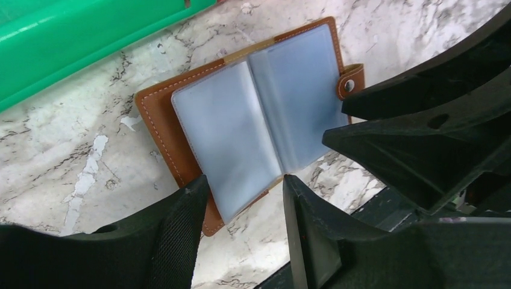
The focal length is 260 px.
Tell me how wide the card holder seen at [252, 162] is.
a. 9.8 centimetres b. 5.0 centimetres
a
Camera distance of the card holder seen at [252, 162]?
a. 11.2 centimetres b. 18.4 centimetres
b
